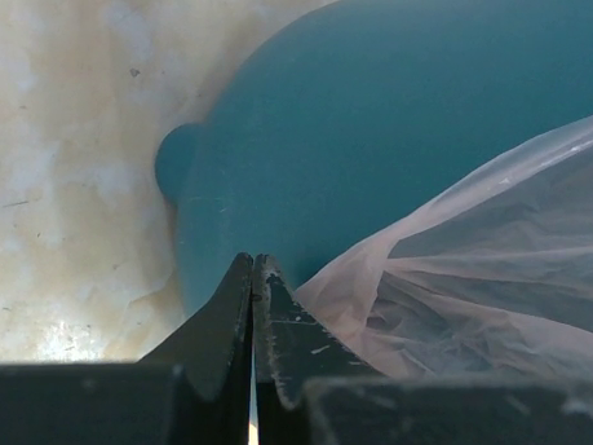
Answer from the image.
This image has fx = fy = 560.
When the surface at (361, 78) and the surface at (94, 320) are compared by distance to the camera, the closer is the surface at (361, 78).
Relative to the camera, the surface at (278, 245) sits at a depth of 16 centimeters.
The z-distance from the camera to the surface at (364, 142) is 15 centimeters.
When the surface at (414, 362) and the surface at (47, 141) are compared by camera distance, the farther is the surface at (47, 141).
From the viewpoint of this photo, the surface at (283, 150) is 17 centimeters away.
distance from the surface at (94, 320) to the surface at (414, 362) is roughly 13 centimeters
